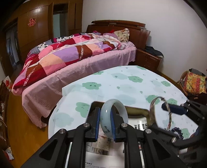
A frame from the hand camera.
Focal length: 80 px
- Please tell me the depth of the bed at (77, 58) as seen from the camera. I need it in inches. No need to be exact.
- 29 inches
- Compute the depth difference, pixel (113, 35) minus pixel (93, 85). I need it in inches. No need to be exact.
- 41 inches
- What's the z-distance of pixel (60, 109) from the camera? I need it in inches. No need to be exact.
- 8 inches
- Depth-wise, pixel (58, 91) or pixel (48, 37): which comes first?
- Pixel (58, 91)
